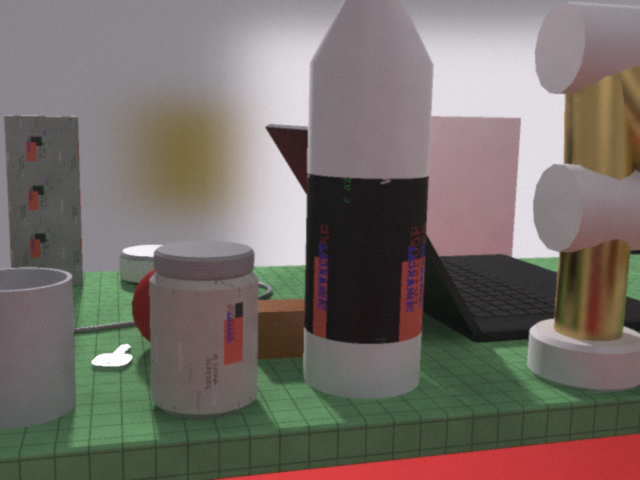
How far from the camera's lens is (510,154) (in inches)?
107.67

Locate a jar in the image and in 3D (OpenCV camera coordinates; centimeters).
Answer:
[204,329], at (-7.2, 5.6, 46.4)

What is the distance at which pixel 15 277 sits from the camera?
51.1cm

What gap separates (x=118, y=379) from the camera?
54.9 cm

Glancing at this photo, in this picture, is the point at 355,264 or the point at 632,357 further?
the point at 632,357

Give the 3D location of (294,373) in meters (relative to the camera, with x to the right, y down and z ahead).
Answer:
(-0.020, 0.103, 0.570)

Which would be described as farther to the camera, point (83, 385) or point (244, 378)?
point (83, 385)

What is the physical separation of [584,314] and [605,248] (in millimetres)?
52

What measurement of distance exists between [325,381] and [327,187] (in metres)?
0.139

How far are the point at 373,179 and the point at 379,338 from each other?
0.111m

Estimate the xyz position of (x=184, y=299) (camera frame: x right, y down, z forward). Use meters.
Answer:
(-0.084, 0.037, 0.461)

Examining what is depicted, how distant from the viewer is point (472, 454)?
2503 millimetres

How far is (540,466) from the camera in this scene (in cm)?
242.6

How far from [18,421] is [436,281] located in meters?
0.357

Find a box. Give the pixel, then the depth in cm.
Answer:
(44, 193), 81.0 cm

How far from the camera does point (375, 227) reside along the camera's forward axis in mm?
502

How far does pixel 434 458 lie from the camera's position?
246.7cm

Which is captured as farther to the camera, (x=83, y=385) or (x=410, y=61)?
(x=83, y=385)

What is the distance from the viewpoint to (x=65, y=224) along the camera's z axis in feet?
2.703
